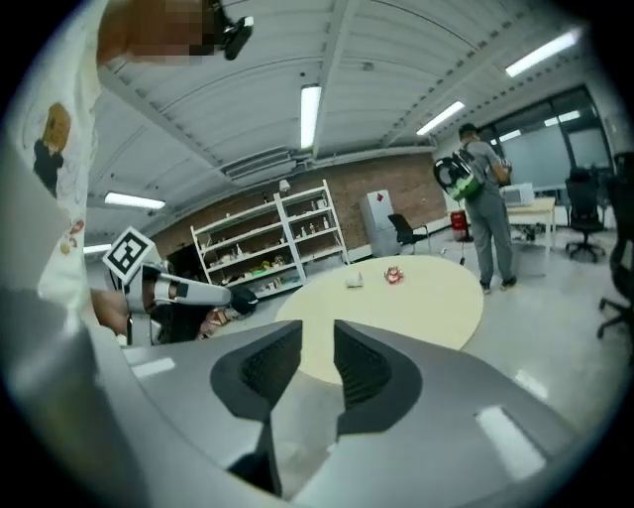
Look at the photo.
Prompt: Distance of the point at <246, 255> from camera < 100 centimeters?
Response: no

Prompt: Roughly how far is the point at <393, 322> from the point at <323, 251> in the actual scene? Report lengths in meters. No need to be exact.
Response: about 2.69 meters

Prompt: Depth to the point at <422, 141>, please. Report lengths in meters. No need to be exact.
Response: about 3.40 meters

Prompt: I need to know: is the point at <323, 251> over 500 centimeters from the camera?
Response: no

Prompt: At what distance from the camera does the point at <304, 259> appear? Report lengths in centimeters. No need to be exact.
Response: about 292 centimeters

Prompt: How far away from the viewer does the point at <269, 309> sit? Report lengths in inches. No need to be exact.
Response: about 100 inches

